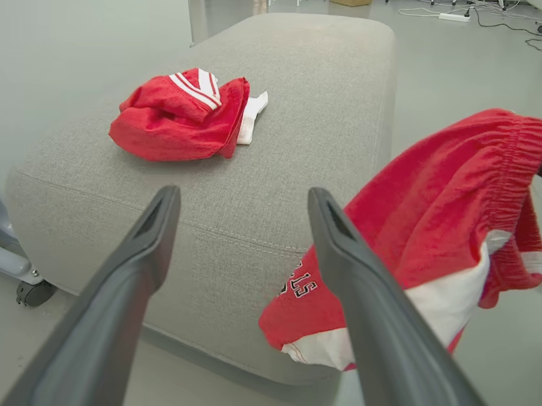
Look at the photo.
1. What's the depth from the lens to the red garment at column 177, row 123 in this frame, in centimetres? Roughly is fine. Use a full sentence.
The red garment at column 177, row 123 sits 37cm from the camera.
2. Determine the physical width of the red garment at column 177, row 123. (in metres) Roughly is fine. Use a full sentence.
The red garment at column 177, row 123 measures 0.15m across.
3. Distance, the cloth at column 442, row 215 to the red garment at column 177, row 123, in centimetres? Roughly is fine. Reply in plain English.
Straight-line distance, the cloth at column 442, row 215 to the red garment at column 177, row 123: 28cm.
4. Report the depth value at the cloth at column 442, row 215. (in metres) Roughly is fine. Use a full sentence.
In this image, the depth of the cloth at column 442, row 215 is roughly 0.17m.
